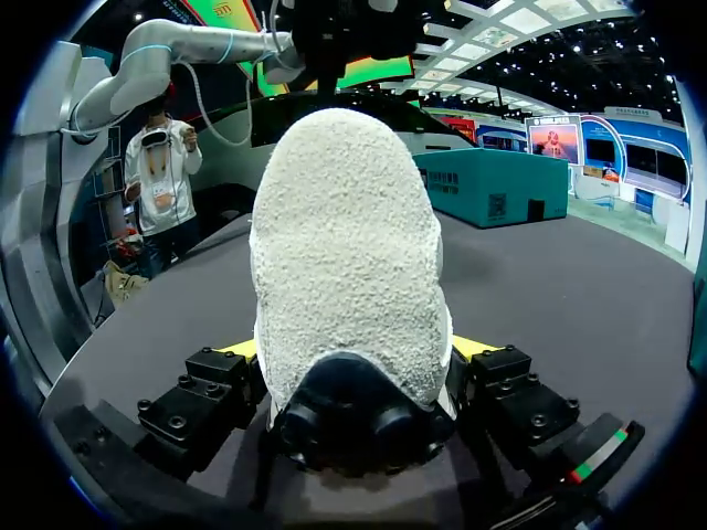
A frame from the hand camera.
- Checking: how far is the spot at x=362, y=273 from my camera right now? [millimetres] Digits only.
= 64
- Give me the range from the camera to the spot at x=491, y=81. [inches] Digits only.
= 177.9
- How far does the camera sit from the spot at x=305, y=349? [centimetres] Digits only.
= 6.2
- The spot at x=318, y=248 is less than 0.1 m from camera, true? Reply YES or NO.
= YES
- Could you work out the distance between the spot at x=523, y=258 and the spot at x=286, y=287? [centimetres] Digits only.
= 28.6
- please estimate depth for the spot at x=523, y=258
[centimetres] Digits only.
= 24.1
